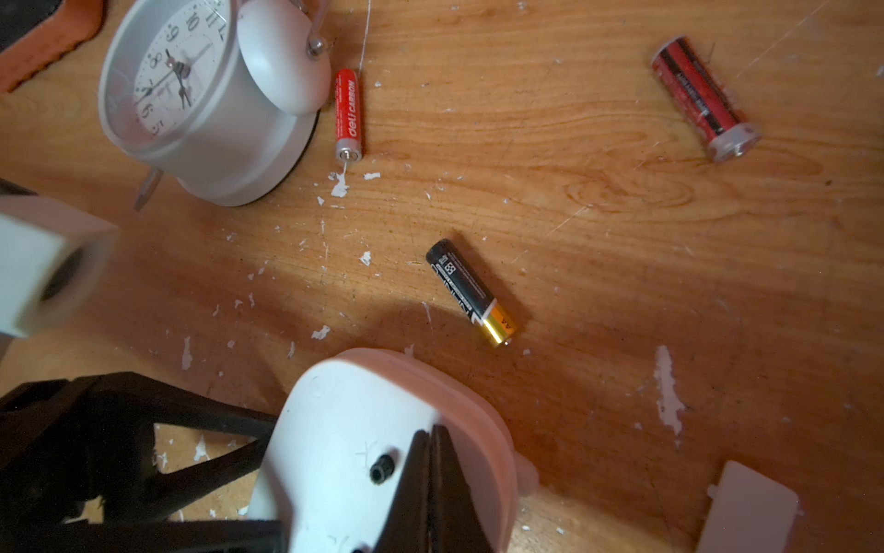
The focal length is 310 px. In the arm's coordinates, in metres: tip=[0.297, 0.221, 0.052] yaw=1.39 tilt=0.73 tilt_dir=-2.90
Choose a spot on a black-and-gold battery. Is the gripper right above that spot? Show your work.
Black-and-gold battery: at (468, 289)
Spot straight below the gripper: (467, 414)
Gap right in the picture ≈ 0.004 m
Gap up in the picture ≈ 0.050 m
Picture right, in the arm's axes = (cos(yaw), sin(yaw)) = (cos(1.39), sin(1.39)) = (0.180, 0.984)
Picture up, in the arm's axes = (-sin(yaw), cos(yaw)) = (-0.984, 0.180)
Move = gap right × picture right + gap up × picture up = 0.004 × (0.180, 0.984) + 0.050 × (-0.984, 0.180) = (-0.048, 0.013) m
New position = tip + move = (0.297, 0.221) + (-0.048, 0.013) = (0.249, 0.234) m
Length of the move = √((-0.048)² + 0.013²) = 0.050 m
Lined up (within 0.02 m)? 0.050 ≥ 0.02, so no
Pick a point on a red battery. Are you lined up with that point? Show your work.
Red battery: at (729, 135)
Spot straight below the gripper: (467, 414)
Gap right in the picture ≈ 0.097 m
Gap up in the picture ≈ 0.097 m
Picture right, in the arm's axes = (cos(yaw), sin(yaw)) = (cos(1.39), sin(1.39)) = (0.180, 0.984)
Picture up, in the arm's axes = (-sin(yaw), cos(yaw)) = (-0.984, 0.180)
Move = gap right × picture right + gap up × picture up = 0.097 × (0.180, 0.984) + 0.097 × (-0.984, 0.180) = (-0.078, 0.113) m
New position = tip + move = (0.297, 0.221) + (-0.078, 0.113) = (0.219, 0.334) m
Length of the move = √((-0.078)² + 0.113²) = 0.137 m
Lined up (within 0.02 m)? 0.137 ≥ 0.02, so no
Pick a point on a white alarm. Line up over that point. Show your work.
White alarm: at (216, 73)
Spot straight below the gripper: (467, 414)
Gap right in the picture ≈ -0.103 m
Gap up in the picture ≈ 0.140 m
Picture right, in the arm's axes = (cos(yaw), sin(yaw)) = (cos(1.39), sin(1.39)) = (0.180, 0.984)
Picture up, in the arm's axes = (-sin(yaw), cos(yaw)) = (-0.984, 0.180)
Move = gap right × picture right + gap up × picture up = -0.103 × (0.180, 0.984) + 0.140 × (-0.984, 0.180) = (-0.156, -0.076) m
New position = tip + move = (0.297, 0.221) + (-0.156, -0.076) = (0.141, 0.145) m
Length of the move = √((-0.156)² + (-0.076)²) = 0.174 m
Lined up before the move (within 0.02 m)? 0.174 ≥ 0.02, so no
